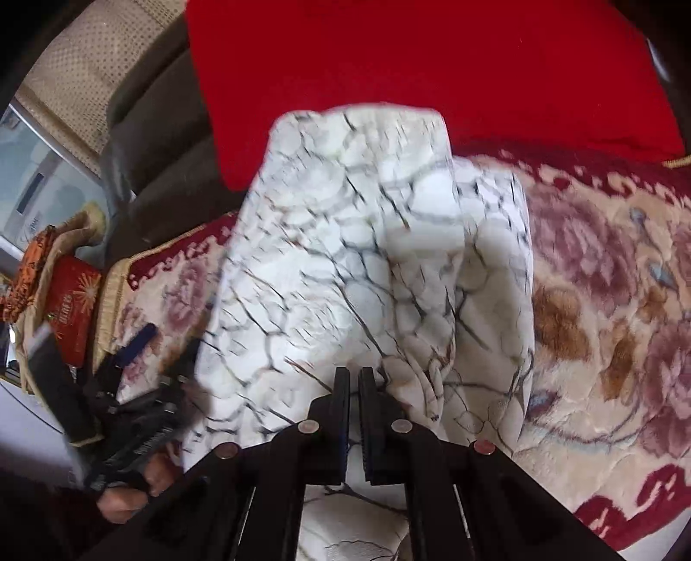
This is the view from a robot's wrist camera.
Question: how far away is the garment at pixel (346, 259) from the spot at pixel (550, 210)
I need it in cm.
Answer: 19.7 cm.

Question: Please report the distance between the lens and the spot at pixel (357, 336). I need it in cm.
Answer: 13.5 cm.

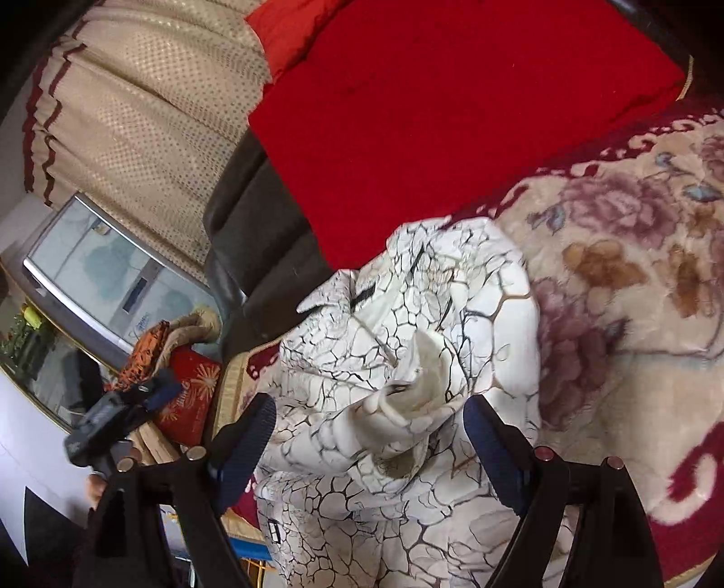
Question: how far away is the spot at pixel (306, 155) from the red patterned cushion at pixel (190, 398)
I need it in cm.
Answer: 69.5 cm.

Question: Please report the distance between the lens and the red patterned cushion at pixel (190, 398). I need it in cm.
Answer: 65.4 cm.

